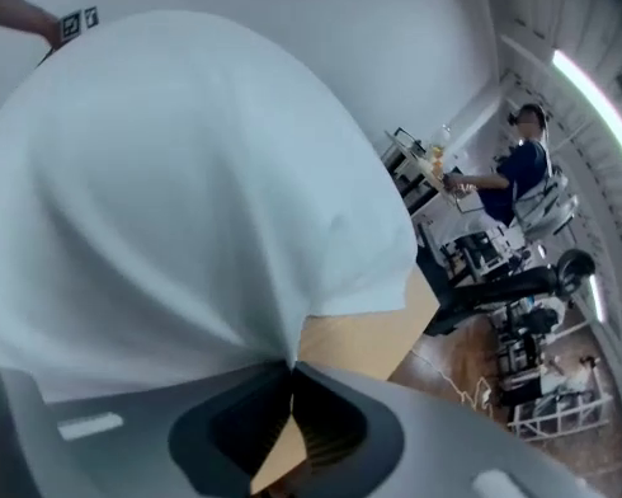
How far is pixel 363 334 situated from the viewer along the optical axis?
0.720 ft

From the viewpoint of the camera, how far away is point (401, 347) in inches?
9.39

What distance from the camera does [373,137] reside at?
226.2 cm

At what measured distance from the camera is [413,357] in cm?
132.4

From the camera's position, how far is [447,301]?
768 millimetres

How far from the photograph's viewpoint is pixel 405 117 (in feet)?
7.053

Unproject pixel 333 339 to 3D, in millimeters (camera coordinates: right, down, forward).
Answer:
(26, 100, 198)

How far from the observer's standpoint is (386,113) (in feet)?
6.425

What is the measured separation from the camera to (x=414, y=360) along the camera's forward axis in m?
1.320

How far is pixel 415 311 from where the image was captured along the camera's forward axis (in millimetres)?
289
